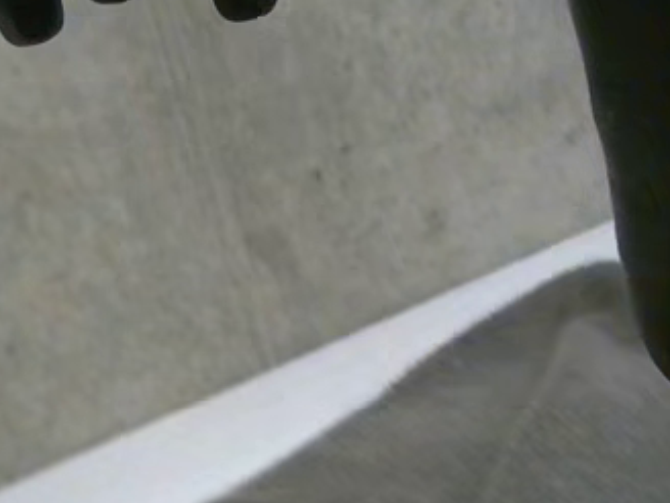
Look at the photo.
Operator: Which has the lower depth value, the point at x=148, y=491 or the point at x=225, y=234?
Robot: the point at x=148, y=491
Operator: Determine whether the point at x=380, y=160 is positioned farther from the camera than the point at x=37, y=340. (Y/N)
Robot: Y
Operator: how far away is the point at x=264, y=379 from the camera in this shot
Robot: 70.2 cm
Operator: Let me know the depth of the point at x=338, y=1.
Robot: 76.0 cm
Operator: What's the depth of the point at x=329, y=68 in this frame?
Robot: 75.5 cm
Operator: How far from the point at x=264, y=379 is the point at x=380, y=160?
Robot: 24.0 cm
